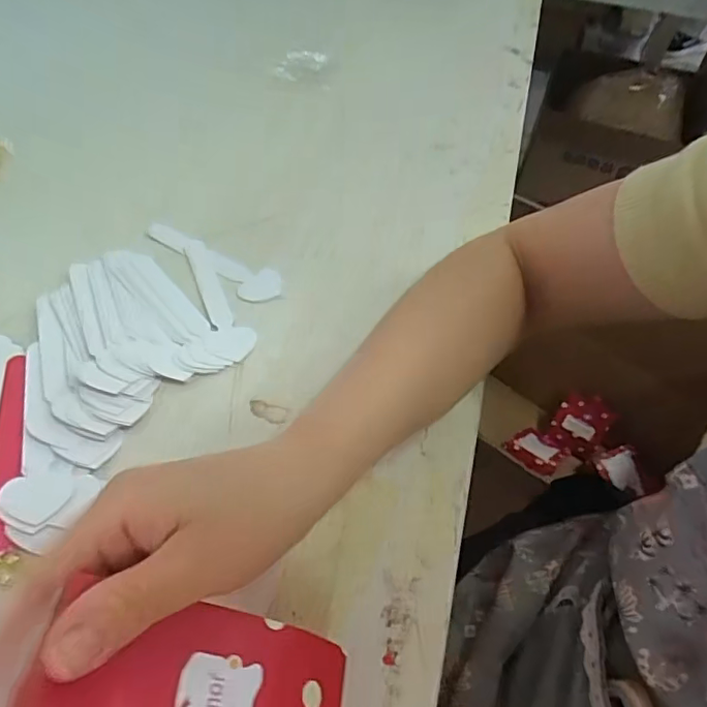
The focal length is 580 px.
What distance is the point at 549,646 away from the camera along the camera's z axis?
37.9 centimetres

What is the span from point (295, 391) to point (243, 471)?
0.154 m

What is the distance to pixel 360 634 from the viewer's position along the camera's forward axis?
0.291 metres

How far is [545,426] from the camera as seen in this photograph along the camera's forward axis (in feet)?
3.852

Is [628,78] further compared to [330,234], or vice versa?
[628,78]

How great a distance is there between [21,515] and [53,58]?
2.439ft

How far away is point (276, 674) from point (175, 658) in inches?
1.57

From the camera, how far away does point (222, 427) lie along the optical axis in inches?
14.08

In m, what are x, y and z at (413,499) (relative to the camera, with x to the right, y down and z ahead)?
(0.035, 0.085, 0.334)

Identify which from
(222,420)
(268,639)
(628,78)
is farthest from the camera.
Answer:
(628,78)

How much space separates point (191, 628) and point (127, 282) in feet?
0.926

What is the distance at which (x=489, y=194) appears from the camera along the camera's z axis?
51.1 cm

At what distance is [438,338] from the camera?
1.022ft

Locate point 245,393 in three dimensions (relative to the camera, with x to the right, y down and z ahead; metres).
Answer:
(-0.070, 0.026, 0.371)

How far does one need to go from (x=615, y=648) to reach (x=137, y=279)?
1.324 feet

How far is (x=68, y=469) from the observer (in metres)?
0.326

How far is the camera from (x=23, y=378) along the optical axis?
0.358m

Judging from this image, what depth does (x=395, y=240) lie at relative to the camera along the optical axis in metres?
0.474

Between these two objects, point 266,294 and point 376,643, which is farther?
point 266,294

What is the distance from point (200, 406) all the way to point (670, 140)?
128.5 cm

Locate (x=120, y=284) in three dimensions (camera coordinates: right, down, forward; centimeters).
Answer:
(-16.9, -5.0, 41.8)

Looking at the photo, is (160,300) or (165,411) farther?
(160,300)

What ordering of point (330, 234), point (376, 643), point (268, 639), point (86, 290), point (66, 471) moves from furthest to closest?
point (330, 234) > point (86, 290) > point (66, 471) > point (376, 643) > point (268, 639)
